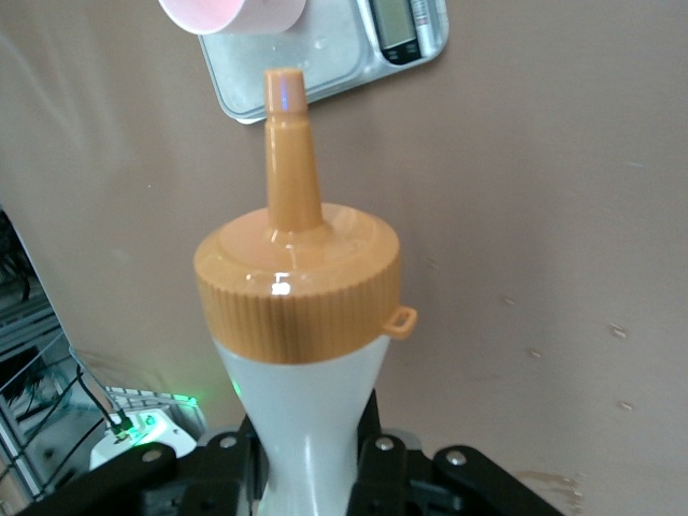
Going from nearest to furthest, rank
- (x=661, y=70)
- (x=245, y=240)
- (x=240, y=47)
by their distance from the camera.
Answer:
1. (x=245, y=240)
2. (x=661, y=70)
3. (x=240, y=47)

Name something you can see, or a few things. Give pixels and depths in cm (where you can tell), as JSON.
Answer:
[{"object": "pink cup", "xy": [231, 15]}, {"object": "sauce bottle", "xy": [296, 323], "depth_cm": 9.4}]

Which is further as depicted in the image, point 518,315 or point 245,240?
point 518,315

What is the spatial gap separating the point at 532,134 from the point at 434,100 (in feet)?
0.258

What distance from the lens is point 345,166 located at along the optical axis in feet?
1.241

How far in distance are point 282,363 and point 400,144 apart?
0.286m

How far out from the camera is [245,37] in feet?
1.100

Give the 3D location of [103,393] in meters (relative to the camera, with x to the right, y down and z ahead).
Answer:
(-0.423, 0.234, 0.718)

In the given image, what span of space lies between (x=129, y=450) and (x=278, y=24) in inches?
11.22

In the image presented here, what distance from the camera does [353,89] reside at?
1.153 ft

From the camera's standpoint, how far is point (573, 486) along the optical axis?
0.393 meters

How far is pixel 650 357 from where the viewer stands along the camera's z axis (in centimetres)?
32.5

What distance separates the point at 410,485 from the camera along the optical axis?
0.345 feet

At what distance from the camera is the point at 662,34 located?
0.258m

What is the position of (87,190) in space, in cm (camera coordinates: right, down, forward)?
(-34.3, -9.1, 54.5)

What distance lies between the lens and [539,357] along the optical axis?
36.4 centimetres

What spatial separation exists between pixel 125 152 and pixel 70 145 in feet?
0.328

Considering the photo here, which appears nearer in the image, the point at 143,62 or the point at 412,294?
the point at 412,294
